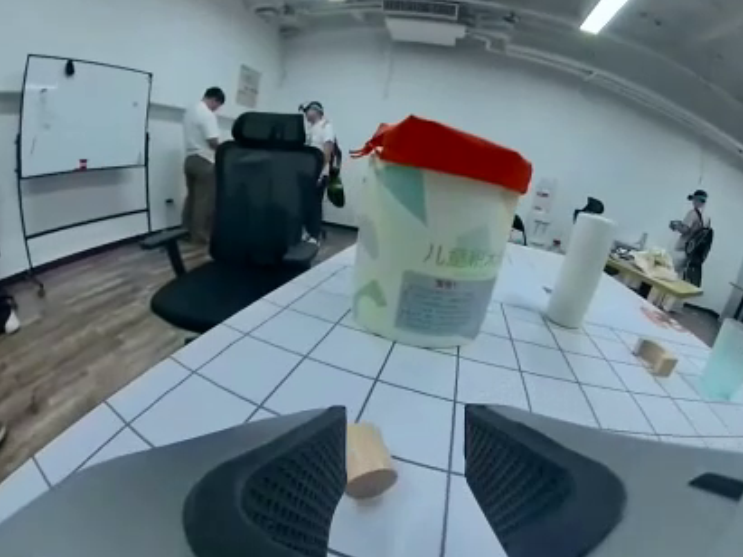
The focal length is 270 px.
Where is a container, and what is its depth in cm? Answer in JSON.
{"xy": [443, 188], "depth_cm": 22.9}
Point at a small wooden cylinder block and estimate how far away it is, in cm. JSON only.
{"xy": [366, 456], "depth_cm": 12.7}
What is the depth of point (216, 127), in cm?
217.8
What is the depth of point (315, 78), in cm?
355.3
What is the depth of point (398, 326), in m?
0.28
